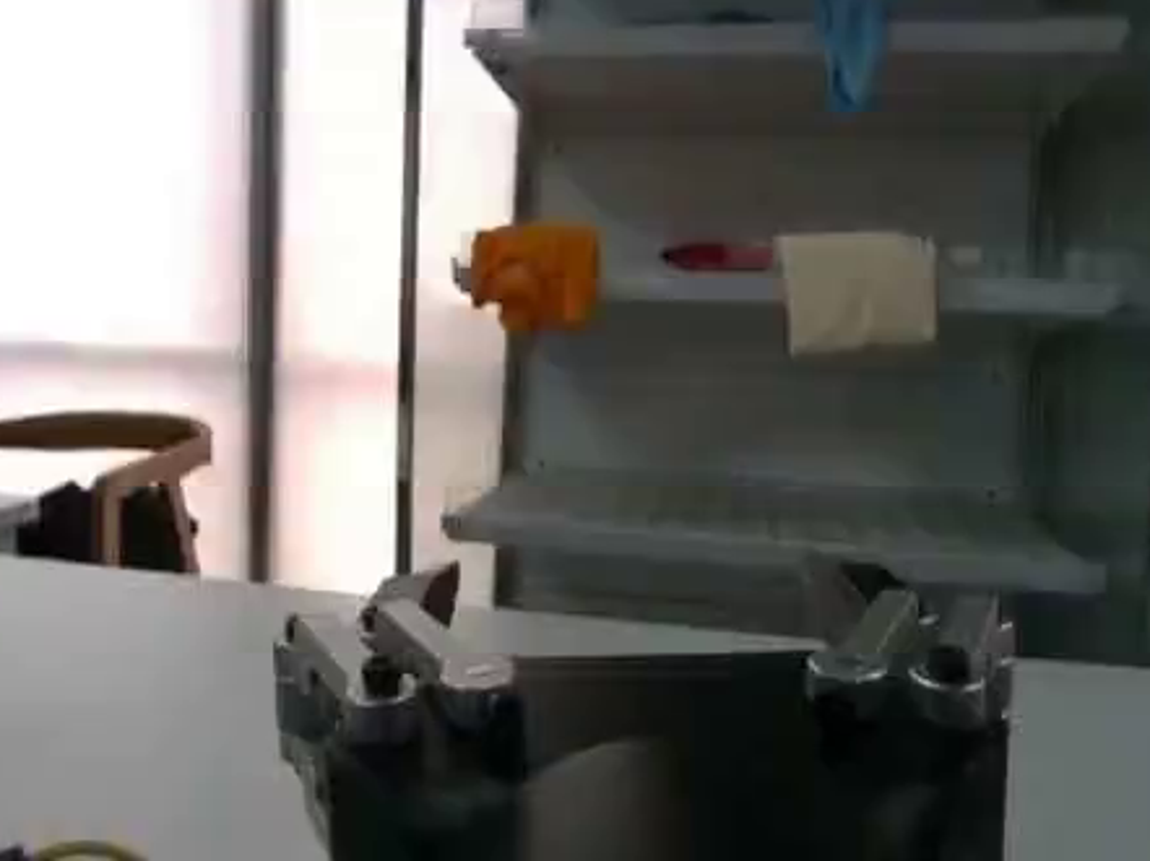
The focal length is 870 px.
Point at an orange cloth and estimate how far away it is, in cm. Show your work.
Position in the image: (539, 258)
Endpoints: (472, 278), (597, 278)
Size in the image = 597 - 472 = 125 px
Real size: about 17.9 cm
Distance from the camera = focal length * real size / size in the image = 870 * 17.9 / 125 = 124.6 cm
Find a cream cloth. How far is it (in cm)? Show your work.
Position in the image: (857, 277)
Endpoints: (783, 294), (934, 289)
Size in the image = sqrt((934 - 783)^2 + (294 - 289)^2) = 151 px
Real size: about 19.3 cm
Distance from the camera = focal length * real size / size in the image = 870 * 19.3 / 151 = 111.2 cm
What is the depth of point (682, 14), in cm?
154.5
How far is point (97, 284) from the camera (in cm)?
207.9
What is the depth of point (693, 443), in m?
1.556
